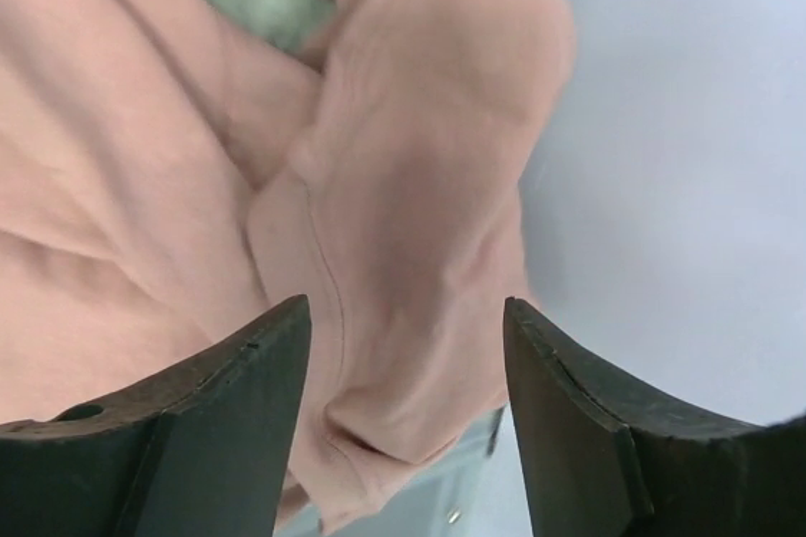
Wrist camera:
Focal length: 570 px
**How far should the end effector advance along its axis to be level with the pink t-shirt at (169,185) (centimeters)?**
3cm

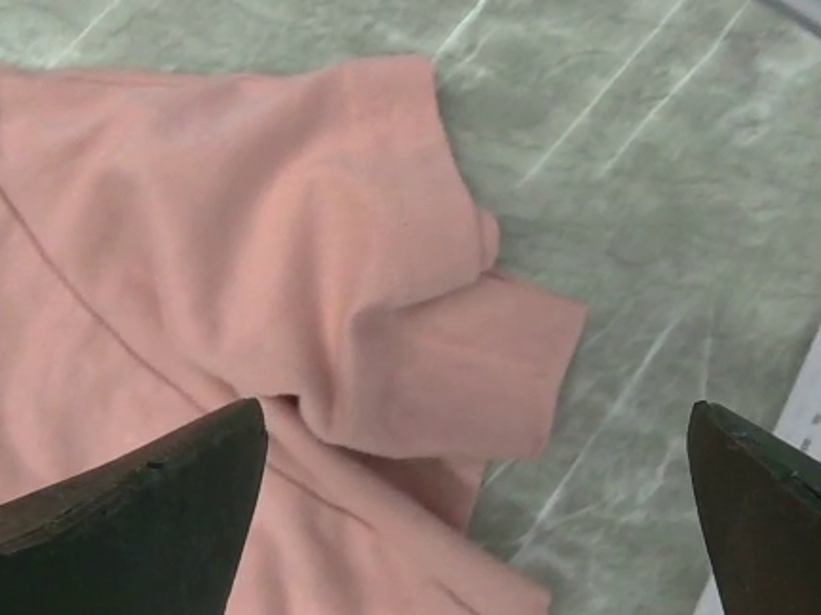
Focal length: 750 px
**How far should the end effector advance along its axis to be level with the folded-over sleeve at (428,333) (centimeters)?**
6cm

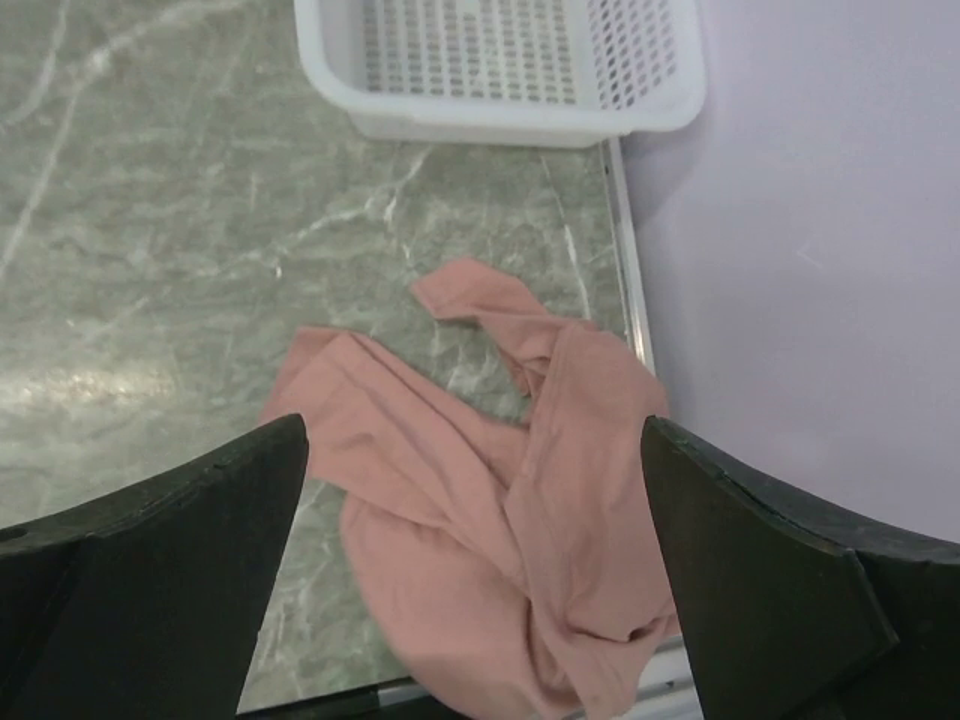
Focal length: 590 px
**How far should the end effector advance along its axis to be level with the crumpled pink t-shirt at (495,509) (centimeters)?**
9cm

